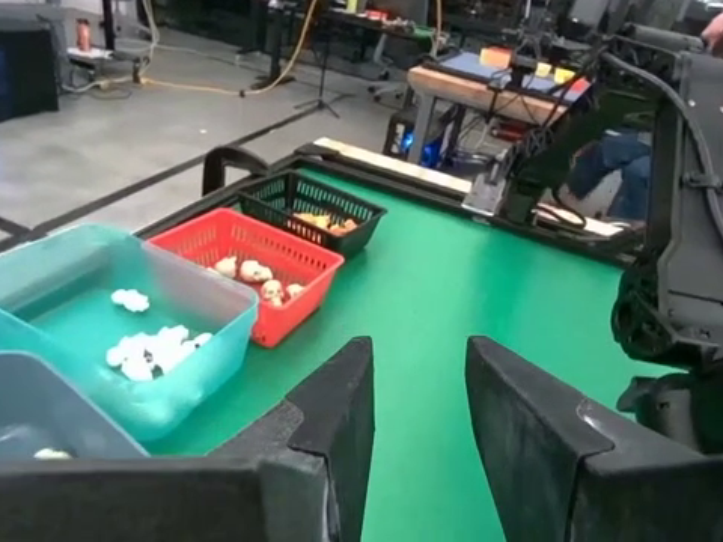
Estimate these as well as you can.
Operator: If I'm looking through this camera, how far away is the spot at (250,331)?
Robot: roughly 0.390 m
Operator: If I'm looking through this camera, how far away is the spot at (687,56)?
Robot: roughly 0.381 m
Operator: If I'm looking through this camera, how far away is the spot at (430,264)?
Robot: roughly 0.621 m
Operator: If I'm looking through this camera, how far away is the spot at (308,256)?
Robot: roughly 0.494 m
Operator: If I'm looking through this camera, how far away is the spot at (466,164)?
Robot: roughly 3.056 m
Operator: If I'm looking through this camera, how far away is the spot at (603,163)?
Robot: roughly 2.374 m
